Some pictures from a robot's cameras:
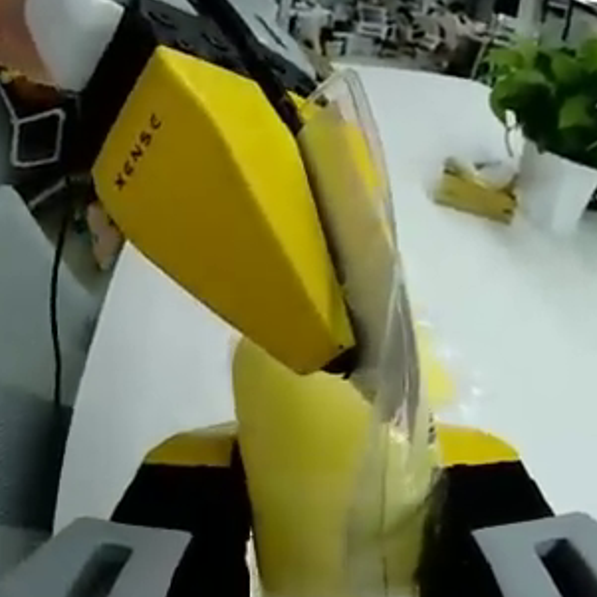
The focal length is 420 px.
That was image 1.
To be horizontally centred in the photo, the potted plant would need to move left.
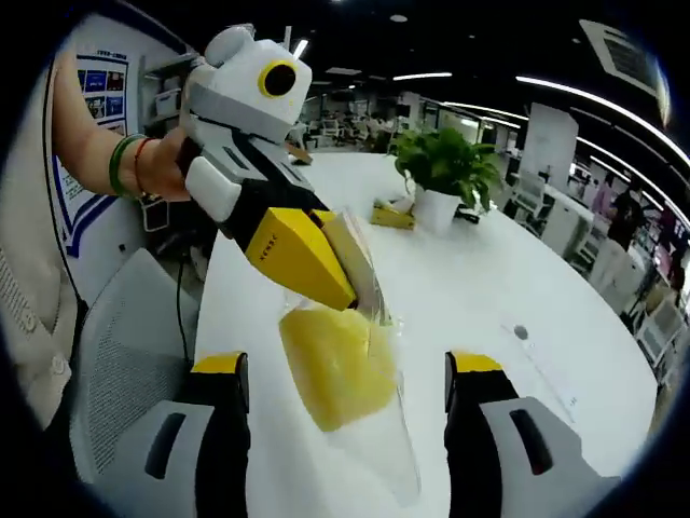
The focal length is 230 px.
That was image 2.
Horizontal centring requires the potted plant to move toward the left.
